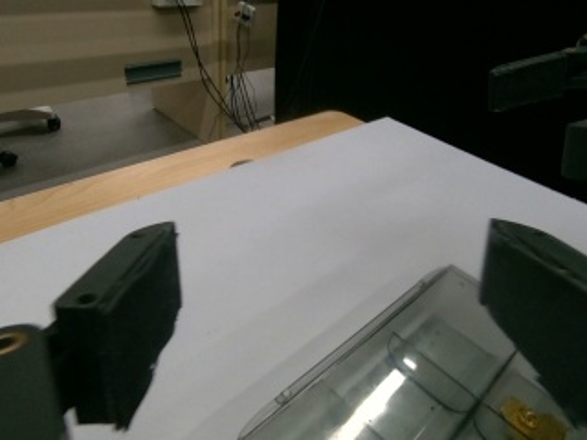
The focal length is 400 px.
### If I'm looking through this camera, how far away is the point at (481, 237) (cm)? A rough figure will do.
39cm

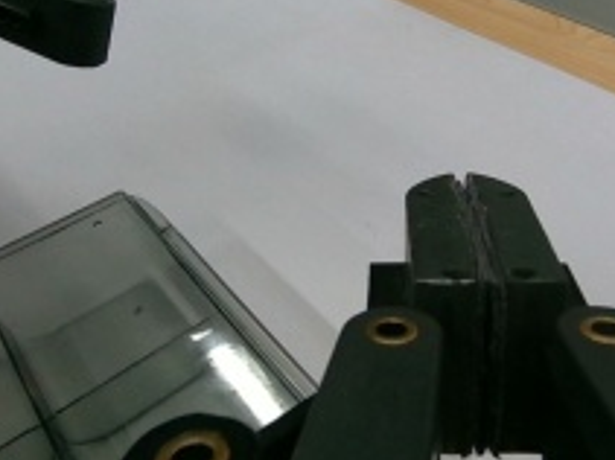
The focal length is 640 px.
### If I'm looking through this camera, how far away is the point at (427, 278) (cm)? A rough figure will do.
8cm

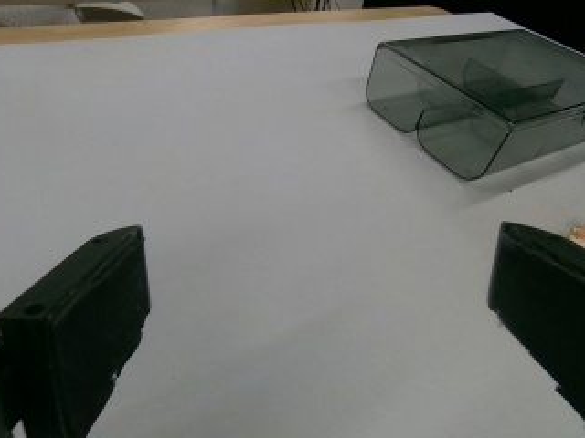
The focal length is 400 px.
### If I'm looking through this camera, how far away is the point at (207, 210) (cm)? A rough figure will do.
21cm

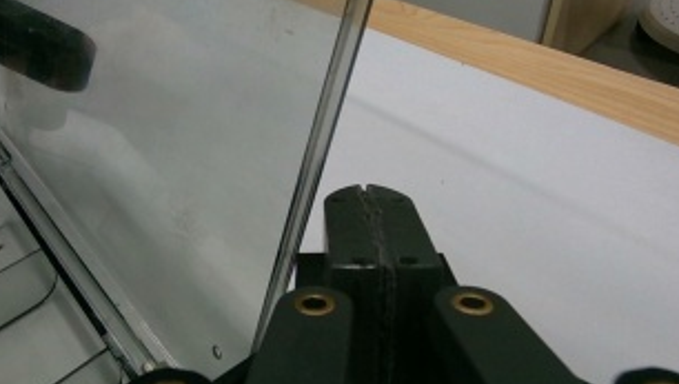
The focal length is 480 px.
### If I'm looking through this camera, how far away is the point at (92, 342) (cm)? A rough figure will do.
17cm

